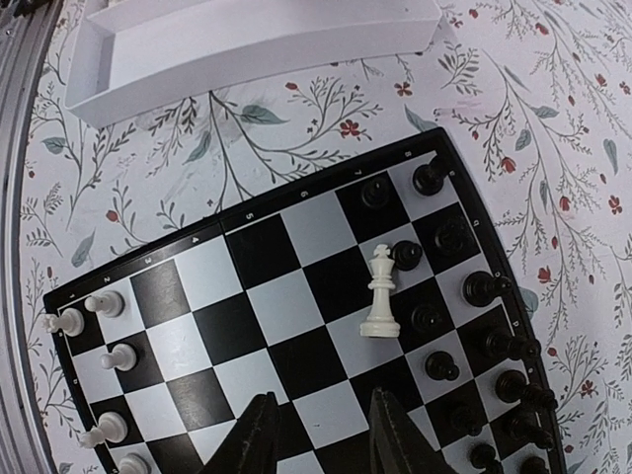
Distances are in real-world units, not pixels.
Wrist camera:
[request] how far is it the point at x=388, y=266 to the point at x=594, y=153
[reply] 20.7 centimeters
[request] Distance of the point at x=594, y=153 from the lens?
[reply] 20.1 centimeters
[request] Measure the point at x=89, y=56 to the point at x=261, y=231, straight line.
[reply] 20.7 centimeters
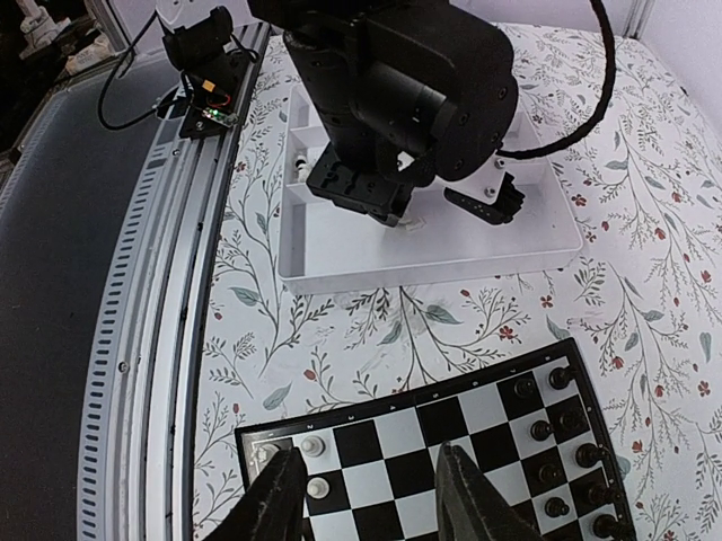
[request] how far is it the point at x=616, y=491 to the point at x=334, y=299
[reply] 28.9 centimeters
[request] Distance of the point at x=358, y=348 from the lens?
[reply] 31.2 centimeters
[request] Measure the point at x=417, y=265 to the point at x=640, y=210, straight line.
[reply] 27.4 centimeters
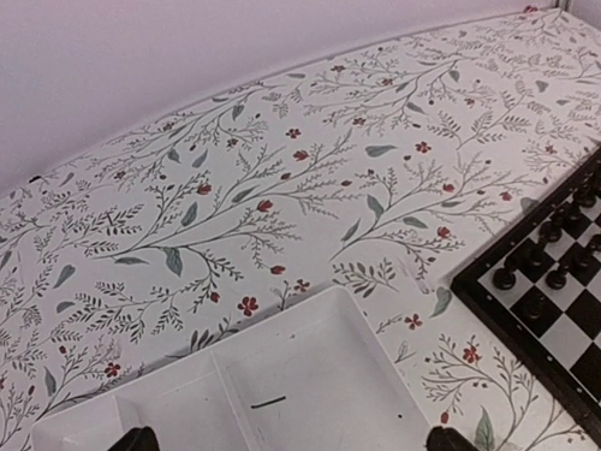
[request] how far is it the point at x=485, y=11 to the point at x=350, y=334
[reply] 63.3 centimeters
[request] Distance of the point at x=350, y=334 from the lens?
[reply] 29.0 centimeters
[request] Measure the point at x=474, y=277 to the point at x=398, y=67, straight line.
[reply] 33.2 centimeters
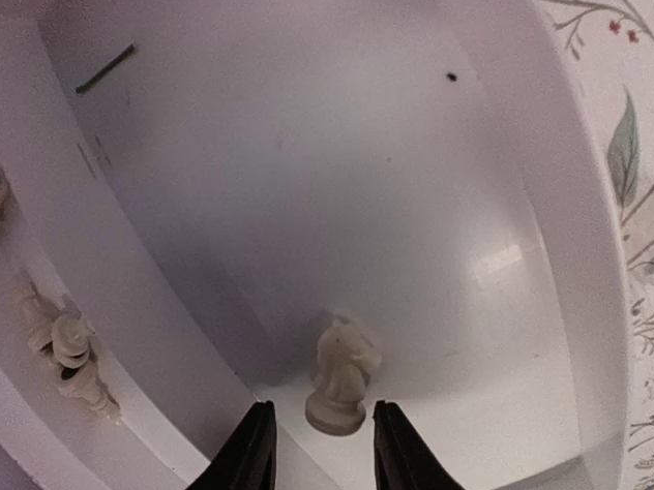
[request] how far is it the point at x=36, y=89 to the point at x=105, y=286
[reply] 6.5 centimeters
[request] Distance of the point at x=459, y=250 from the lens?
[reply] 8.3 centimeters
[request] Measure the point at x=63, y=112 to the point at x=62, y=172, straight line.
[reply] 2.2 centimeters
